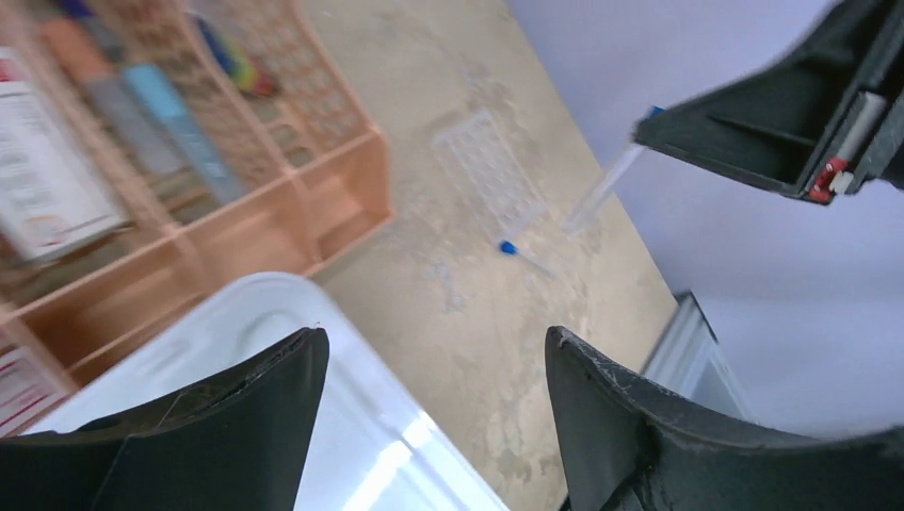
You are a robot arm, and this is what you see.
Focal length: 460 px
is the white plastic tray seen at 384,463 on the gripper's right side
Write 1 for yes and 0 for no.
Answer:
0
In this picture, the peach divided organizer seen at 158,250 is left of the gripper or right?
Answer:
Left
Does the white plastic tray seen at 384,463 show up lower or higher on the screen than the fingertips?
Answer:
Lower
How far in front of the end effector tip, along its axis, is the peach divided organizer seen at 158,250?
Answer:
9.4 cm
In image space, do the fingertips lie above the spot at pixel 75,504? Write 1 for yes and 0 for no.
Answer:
1
